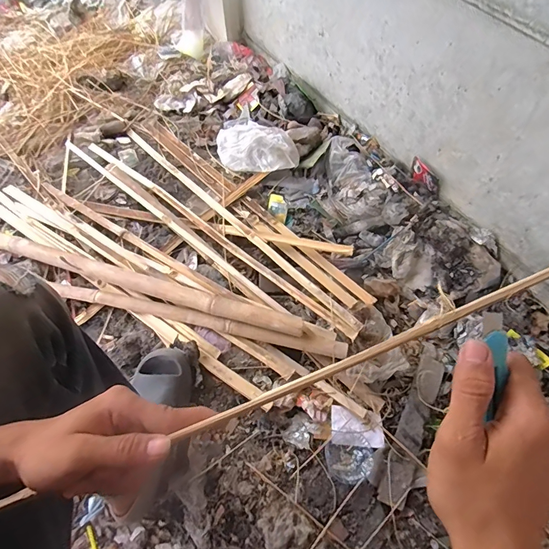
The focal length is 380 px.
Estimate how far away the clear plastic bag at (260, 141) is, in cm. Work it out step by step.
Endpoints: (216, 151), (298, 151)
Actual span ≈ 23.4 cm
Span in pixels = 298 − 216 = 82 px
Distance from the camera = focal length × actual span / span in pixels = 380 × 23.4 / 82 = 108.4 cm
